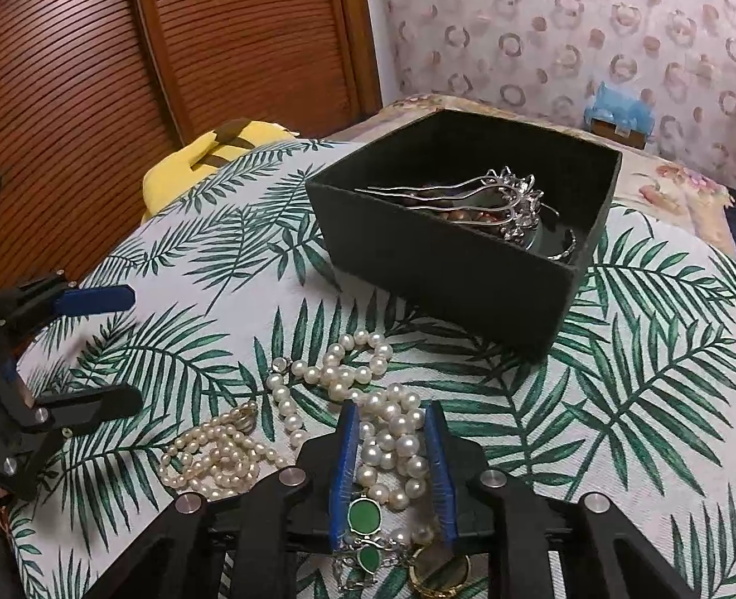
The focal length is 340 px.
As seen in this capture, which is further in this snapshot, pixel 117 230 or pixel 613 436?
pixel 117 230

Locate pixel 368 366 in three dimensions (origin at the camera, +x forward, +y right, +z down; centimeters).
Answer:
(14.9, 0.0, 2.9)

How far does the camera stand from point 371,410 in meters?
0.13

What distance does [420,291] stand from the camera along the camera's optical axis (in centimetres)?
15.7

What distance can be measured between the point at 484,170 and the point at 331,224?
121 mm

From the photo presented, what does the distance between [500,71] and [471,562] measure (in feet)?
7.15

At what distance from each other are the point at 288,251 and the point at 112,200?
787 mm

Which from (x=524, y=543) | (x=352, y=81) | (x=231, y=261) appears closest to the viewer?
(x=524, y=543)

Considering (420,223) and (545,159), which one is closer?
(420,223)

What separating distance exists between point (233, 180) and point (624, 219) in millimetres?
366

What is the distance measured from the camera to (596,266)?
0.17 metres

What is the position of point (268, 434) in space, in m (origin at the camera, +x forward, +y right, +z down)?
(0.136, -0.044, 0.057)

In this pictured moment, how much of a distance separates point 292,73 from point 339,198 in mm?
1089

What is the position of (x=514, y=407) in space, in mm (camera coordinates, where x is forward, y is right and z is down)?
(124, 58, 43)

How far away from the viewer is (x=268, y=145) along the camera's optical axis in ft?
1.32

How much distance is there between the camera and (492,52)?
150.6 cm

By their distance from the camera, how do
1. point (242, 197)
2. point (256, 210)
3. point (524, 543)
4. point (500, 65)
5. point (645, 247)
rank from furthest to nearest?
point (500, 65) > point (242, 197) > point (256, 210) > point (645, 247) > point (524, 543)

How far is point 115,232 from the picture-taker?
2.324ft

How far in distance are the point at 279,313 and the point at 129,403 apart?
0.310ft

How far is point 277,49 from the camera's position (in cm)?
85.4

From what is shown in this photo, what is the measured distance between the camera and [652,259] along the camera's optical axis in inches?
6.27

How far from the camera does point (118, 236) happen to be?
2.364ft

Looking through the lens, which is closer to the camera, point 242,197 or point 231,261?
point 231,261
